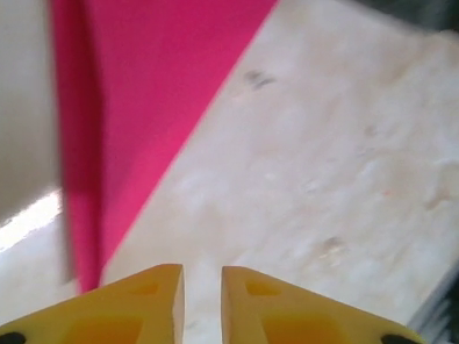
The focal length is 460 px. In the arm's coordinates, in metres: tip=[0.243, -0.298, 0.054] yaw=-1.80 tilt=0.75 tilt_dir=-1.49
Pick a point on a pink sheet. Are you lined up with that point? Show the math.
Pink sheet: at (157, 5)
Where the gripper would land if lowered straight down: (100, 216)
Error right in the picture ≈ 0.020 m
Error up in the picture ≈ 0.056 m
Picture right, in the arm's axes = (cos(yaw), sin(yaw)) = (cos(-1.80), sin(-1.80)) = (-0.227, -0.974)
Picture up, in the arm's axes = (-sin(yaw), cos(yaw)) = (0.974, -0.227)
Move = error right * picture right + error up * picture up = 0.020 * (-0.227, -0.974) + 0.056 * (0.974, -0.227) = (0.050, -0.032) m
Goal = tip + move = (0.243, -0.298) + (0.050, -0.032) = (0.293, -0.330) m
Length of the move = sqrt(0.050^2 + (-0.032)^2) = 0.059 m
Lined up (within 0.02 m)? 0.059 >= 0.02, so no
